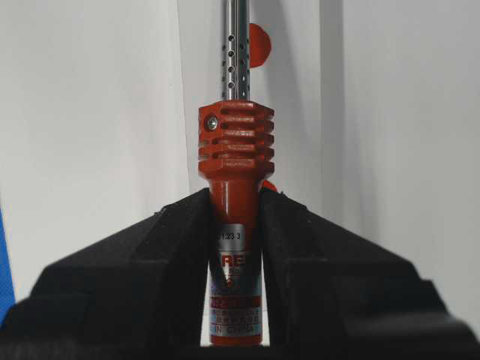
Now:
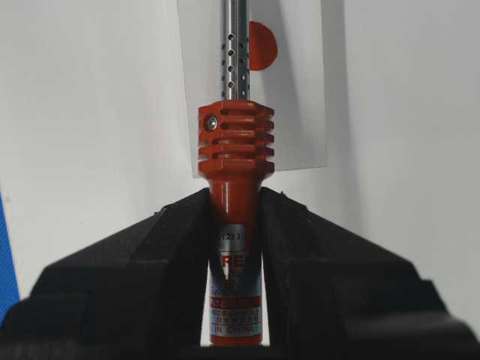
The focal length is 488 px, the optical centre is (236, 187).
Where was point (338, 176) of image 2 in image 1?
hidden
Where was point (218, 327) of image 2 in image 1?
moved
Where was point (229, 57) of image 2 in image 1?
moved
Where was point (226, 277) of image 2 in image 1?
moved
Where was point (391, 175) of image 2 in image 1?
hidden
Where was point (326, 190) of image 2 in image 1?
hidden
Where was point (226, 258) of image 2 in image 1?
moved
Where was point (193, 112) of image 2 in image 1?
hidden
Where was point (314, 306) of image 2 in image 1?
on the gripper
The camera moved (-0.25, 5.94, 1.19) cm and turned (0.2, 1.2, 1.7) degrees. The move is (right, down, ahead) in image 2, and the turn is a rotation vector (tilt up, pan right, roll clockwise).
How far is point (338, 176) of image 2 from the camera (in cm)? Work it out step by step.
Same point in image 1: hidden, so can't triangulate
Depth ≈ 21.2 cm
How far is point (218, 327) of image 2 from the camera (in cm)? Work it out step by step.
Same point in image 1: it moved, so can't triangulate
Depth ≈ 14.4 cm
